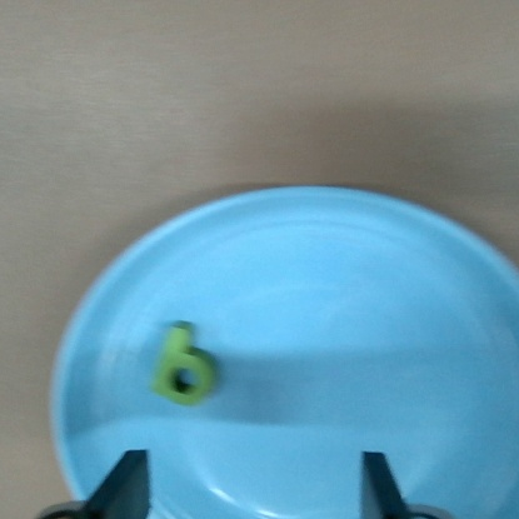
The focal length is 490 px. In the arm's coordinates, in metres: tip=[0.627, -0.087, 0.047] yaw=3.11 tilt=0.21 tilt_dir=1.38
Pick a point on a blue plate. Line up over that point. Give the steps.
Blue plate: at (362, 325)
Going straight down, the gripper lands at: (263, 417)
Error right in the image: about 0.041 m
Error up in the image: about 0.042 m
Image right, in the arm's axes = (cos(yaw), sin(yaw)) = (cos(3.11), sin(3.11)) = (-1.000, 0.032)
Image up, in the arm's axes = (-sin(yaw), cos(yaw)) = (-0.032, -1.000)
Move = error right * image right + error up * image up = 0.041 * (-1.000, 0.032) + 0.042 * (-0.032, -1.000) = (-0.042, -0.041) m
Target = tip + move = (0.627, -0.087) + (-0.042, -0.041) = (0.585, -0.128) m
Length of the move = sqrt((-0.042)^2 + (-0.041)^2) = 0.059 m
Lined up before moving (within 0.02 m)? 0.059 >= 0.02, so no
